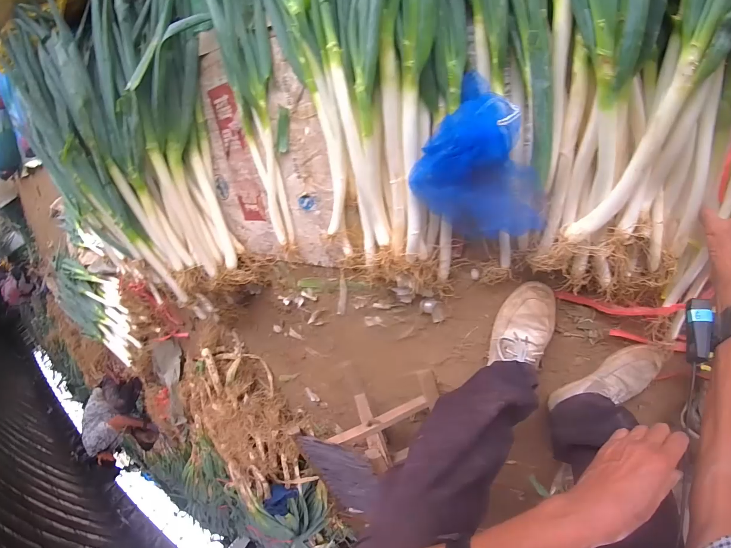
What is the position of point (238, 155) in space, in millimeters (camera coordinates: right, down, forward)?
(-279, -267, 749)

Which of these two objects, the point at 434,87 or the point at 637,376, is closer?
the point at 434,87

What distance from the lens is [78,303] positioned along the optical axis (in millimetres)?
1621

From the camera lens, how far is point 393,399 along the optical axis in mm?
932

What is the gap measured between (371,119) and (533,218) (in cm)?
27.4

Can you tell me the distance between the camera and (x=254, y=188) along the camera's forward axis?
2.544 ft

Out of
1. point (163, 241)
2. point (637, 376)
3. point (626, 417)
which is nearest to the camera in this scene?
point (626, 417)

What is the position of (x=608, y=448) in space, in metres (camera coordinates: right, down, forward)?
(0.221, 0.151, 0.248)

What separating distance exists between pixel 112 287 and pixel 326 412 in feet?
4.028

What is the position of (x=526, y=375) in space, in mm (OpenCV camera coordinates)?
(262, 160, 538)

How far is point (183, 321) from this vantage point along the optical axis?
4.564ft

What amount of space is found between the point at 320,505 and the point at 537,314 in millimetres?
1262

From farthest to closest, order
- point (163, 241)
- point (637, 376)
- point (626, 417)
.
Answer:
point (163, 241) > point (637, 376) > point (626, 417)

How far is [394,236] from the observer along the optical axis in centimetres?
60.2

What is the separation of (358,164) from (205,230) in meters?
0.475

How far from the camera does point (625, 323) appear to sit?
50.3 cm

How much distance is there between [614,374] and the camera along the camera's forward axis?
523mm

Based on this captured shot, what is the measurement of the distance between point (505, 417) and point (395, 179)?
0.376 metres

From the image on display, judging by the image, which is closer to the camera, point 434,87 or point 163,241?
point 434,87

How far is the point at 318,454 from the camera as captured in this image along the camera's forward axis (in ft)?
2.414

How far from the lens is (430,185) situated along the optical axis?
20.29 inches

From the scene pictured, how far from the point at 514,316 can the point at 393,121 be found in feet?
1.226
